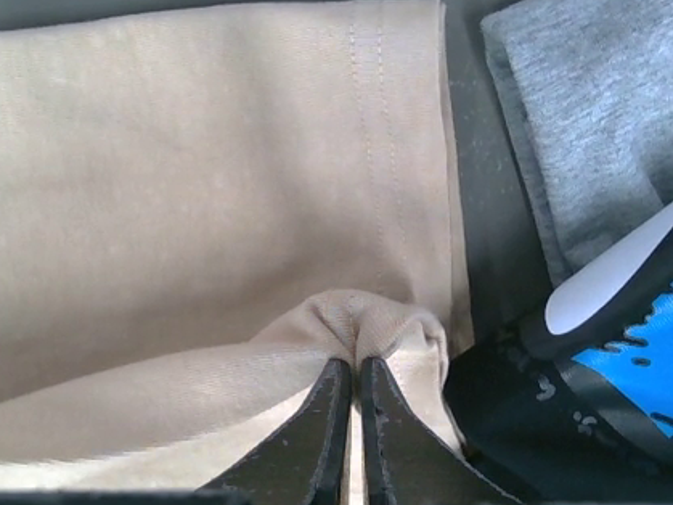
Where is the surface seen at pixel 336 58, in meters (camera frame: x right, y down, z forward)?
(0.000, -0.052, 0.172)

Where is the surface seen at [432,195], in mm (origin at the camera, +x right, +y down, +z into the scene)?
(28, -16, 181)

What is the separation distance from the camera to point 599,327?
155mm

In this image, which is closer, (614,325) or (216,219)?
(614,325)

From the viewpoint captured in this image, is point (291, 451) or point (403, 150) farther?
point (403, 150)

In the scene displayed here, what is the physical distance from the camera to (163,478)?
7.27 inches

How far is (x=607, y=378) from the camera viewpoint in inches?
6.22

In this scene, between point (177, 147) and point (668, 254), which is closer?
point (668, 254)

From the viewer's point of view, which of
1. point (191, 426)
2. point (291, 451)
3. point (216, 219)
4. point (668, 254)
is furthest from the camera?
point (216, 219)

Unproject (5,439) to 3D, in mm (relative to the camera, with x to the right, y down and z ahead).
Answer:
(-95, 54, 182)

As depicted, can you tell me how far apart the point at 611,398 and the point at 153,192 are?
142 mm

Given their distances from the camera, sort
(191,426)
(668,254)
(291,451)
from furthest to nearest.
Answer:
(191,426), (668,254), (291,451)

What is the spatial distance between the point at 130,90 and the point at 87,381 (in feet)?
0.273

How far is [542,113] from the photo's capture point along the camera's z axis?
15.9 centimetres

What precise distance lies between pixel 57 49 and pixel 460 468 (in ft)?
0.510

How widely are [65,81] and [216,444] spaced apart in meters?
0.108

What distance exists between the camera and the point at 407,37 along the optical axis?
0.168 metres

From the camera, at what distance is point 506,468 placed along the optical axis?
168 mm

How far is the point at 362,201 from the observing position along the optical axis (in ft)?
0.614

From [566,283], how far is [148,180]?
0.402ft

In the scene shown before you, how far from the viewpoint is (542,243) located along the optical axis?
19.2cm

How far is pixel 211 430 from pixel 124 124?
0.291ft

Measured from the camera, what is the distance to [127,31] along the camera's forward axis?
0.175 metres
